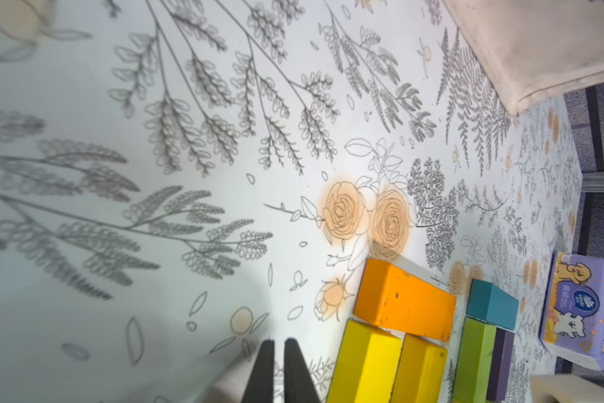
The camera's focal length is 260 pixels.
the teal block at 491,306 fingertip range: 21.7 cm.
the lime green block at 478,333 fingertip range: 20.6 cm.
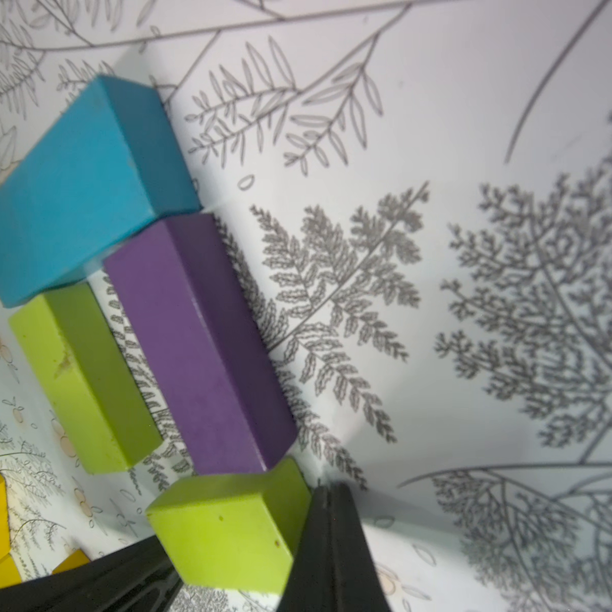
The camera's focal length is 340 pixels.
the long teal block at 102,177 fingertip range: 9.5 cm.
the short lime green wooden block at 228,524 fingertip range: 2.8 cm.
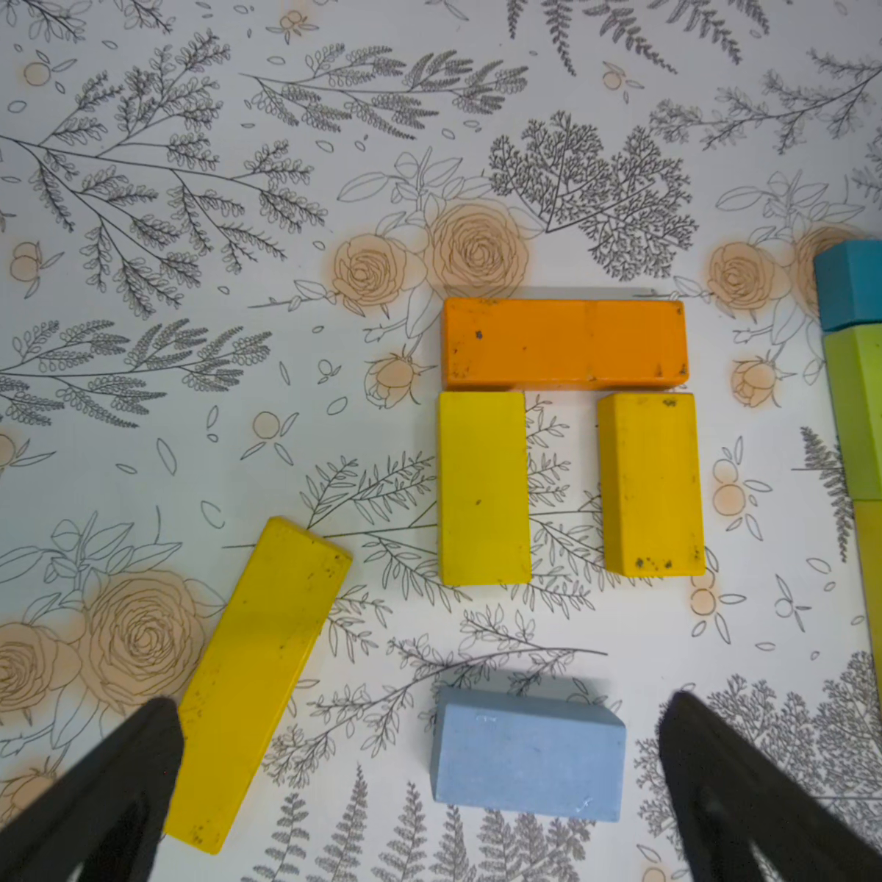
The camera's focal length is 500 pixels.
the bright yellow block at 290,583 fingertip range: 7.4 cm.
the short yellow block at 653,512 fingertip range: 11.4 cm.
